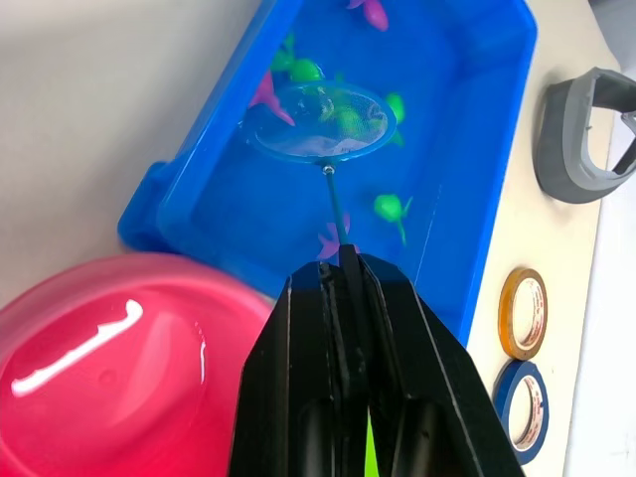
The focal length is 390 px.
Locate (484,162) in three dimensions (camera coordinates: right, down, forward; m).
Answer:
(0.124, -0.055, 0.289)

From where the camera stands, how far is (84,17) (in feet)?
0.633

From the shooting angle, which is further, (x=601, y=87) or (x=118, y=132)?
(x=601, y=87)

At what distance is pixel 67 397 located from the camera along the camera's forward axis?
6.57 inches

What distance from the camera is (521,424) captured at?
405 millimetres

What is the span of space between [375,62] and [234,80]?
0.156 meters

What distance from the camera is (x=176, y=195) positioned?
150 millimetres

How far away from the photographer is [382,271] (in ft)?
0.255

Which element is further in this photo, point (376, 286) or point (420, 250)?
point (420, 250)

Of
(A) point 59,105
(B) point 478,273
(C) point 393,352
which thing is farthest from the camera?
(B) point 478,273

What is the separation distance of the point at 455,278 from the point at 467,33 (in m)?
0.201

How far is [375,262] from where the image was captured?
83 mm

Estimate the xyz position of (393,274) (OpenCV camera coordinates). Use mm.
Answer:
(15, 8, 77)

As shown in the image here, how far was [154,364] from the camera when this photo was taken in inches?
7.40

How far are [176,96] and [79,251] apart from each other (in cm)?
9.8

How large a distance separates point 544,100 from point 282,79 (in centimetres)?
39.6

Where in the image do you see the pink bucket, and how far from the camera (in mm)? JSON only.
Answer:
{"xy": [110, 339], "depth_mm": 177}

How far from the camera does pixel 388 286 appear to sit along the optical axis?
2.84 inches
